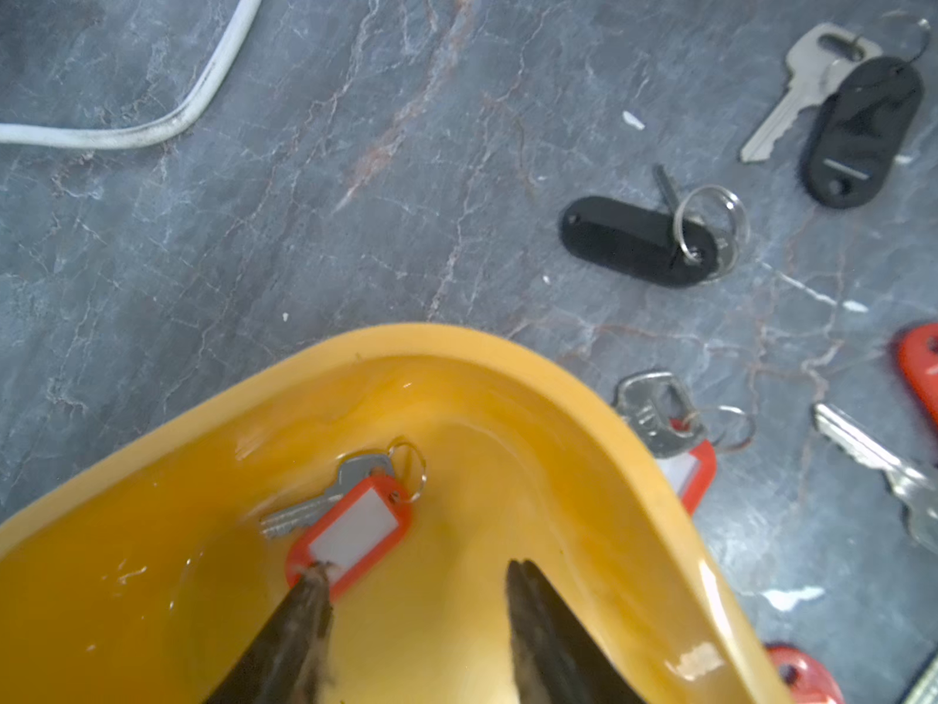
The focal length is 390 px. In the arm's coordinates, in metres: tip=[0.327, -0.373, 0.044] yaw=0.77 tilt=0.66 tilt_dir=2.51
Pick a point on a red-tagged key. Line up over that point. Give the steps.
Red-tagged key: at (353, 530)
Spot straight below the gripper: (433, 540)
Gap right in the image ≈ -0.026 m
Gap up in the image ≈ 0.003 m
Image right, in the arm's axes = (cos(yaw), sin(yaw)) = (cos(0.77), sin(0.77)) = (0.718, 0.696)
Image up, in the arm's axes = (-sin(yaw), cos(yaw)) = (-0.696, 0.718)
Move = gap right * image right + gap up * image up = -0.026 * (0.718, 0.696) + 0.003 * (-0.696, 0.718) = (-0.021, -0.016) m
Goal = tip + move = (0.327, -0.373) + (-0.021, -0.016) = (0.306, -0.389) m
Distance to move = sqrt((-0.021)^2 + (-0.016)^2) = 0.026 m
Lined up to begin with (within 0.02 m)? 0.026 >= 0.02, so no
